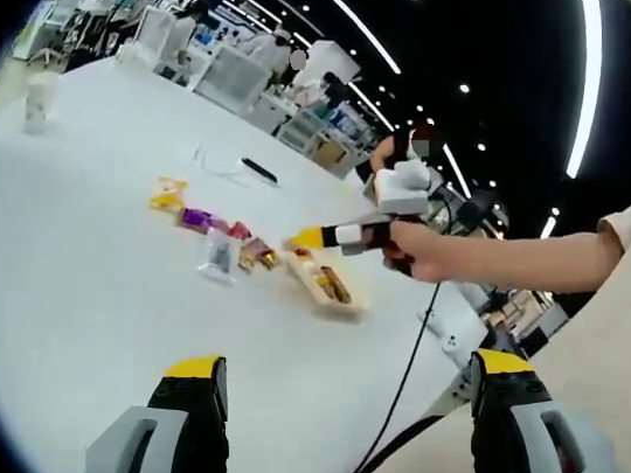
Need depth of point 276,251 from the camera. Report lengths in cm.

The estimated depth of point 276,251 from the camera is 45.1 cm.

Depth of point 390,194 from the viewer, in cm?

The distance from the camera to point 390,194 is 30.6 cm.

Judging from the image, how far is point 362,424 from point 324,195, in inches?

The 3D distance between point 362,424 and point 324,195 comes to 32.1 in.

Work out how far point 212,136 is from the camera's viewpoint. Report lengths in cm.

The distance between the lens and point 212,136 is 63.6 cm.

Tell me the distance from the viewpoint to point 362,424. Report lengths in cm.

Point 362,424 lies at roughly 26.1 cm from the camera.

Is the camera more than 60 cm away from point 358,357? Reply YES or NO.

NO

